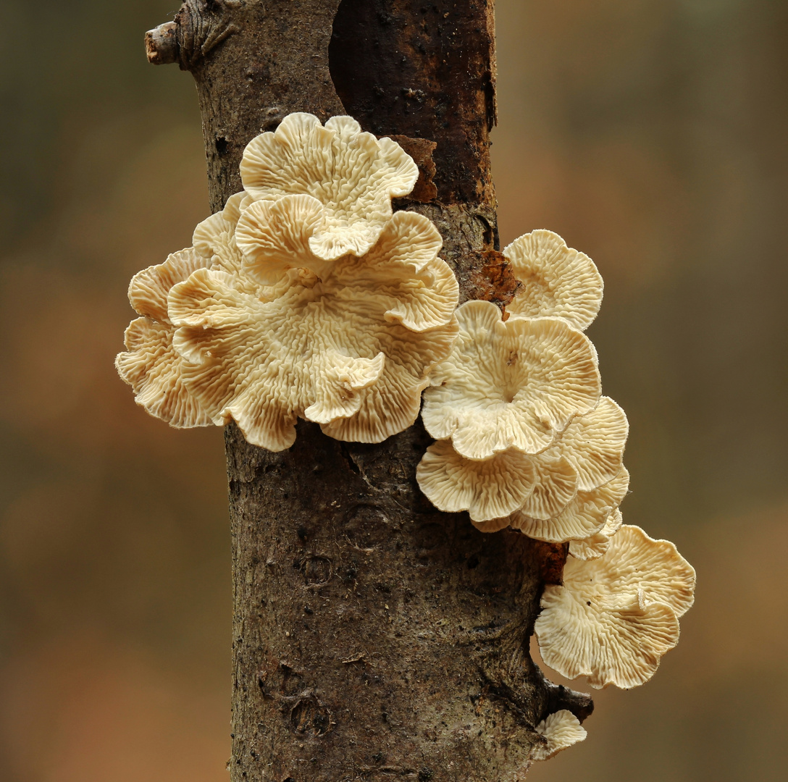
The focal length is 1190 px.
What's the distance between the small mushroom at column 316, row 327 and the bracket fungus cluster at column 395, row 340?
0.7 cm

Would the small mushroom at column 316, row 327 make it through a 4 cm-wide passage?
yes

Longest side of the bracket fungus cluster at column 395, row 340 — how long?
5.7 cm

